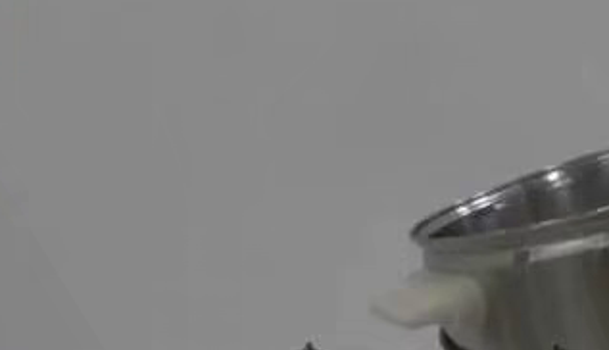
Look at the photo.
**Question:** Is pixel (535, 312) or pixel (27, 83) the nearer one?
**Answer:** pixel (535, 312)

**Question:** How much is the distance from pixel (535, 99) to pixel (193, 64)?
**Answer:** approx. 15.1 in

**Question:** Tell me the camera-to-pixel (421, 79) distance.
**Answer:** approx. 27.9 in

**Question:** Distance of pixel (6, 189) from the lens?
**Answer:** approx. 27.4 in

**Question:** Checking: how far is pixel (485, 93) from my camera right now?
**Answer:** approx. 28.0 in

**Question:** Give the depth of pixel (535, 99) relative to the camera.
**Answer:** approx. 28.2 in

